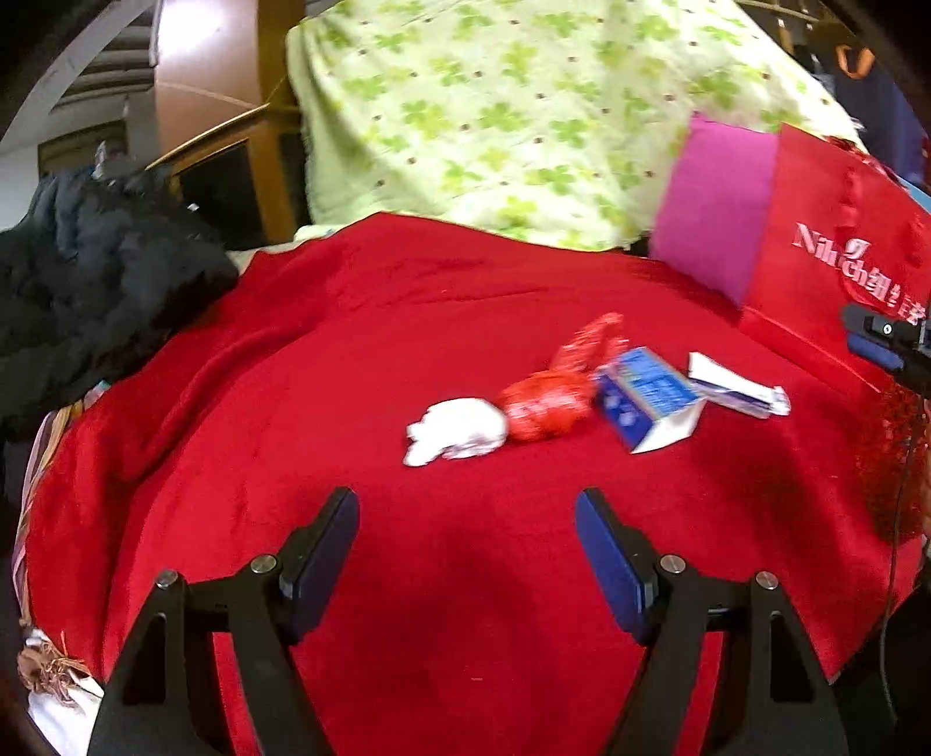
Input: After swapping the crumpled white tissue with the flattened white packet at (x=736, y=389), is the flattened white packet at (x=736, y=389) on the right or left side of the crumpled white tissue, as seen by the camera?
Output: left
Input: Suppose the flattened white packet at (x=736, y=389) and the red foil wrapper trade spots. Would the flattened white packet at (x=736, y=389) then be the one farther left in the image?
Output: yes
